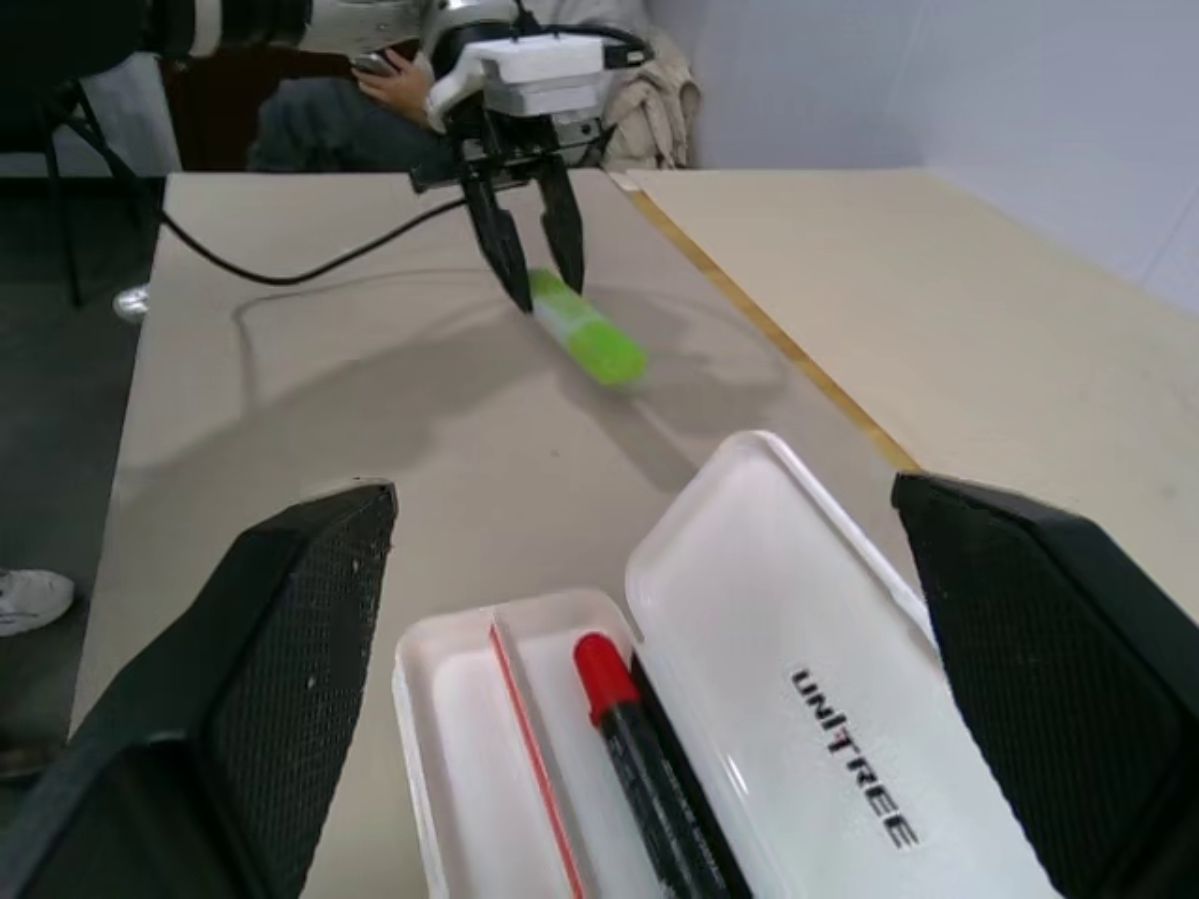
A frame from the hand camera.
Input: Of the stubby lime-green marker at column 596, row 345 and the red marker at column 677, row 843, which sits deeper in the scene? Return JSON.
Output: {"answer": "stubby lime-green marker"}
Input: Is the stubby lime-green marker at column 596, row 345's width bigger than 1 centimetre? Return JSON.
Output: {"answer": true}
